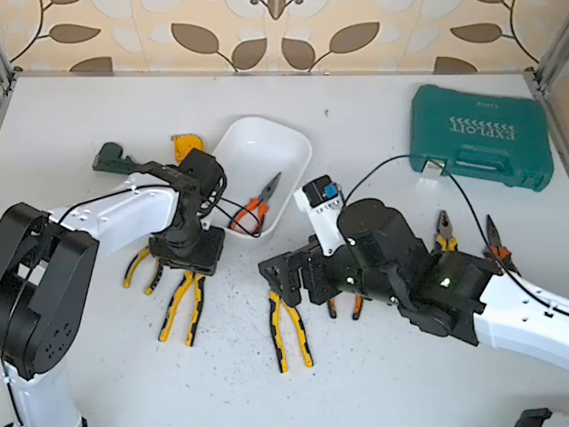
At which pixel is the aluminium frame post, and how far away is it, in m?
(8, 69), 1.251 m
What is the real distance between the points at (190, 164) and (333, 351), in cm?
36.7
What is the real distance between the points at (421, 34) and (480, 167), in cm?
30.4
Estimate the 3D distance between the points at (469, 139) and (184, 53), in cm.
60.1
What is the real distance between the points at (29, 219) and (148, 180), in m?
0.189
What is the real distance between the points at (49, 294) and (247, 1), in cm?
77.2
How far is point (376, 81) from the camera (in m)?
1.251
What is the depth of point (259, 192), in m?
1.029
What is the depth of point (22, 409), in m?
0.571
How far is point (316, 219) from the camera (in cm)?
70.7
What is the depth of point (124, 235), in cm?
59.0
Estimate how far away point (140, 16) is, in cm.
114.5
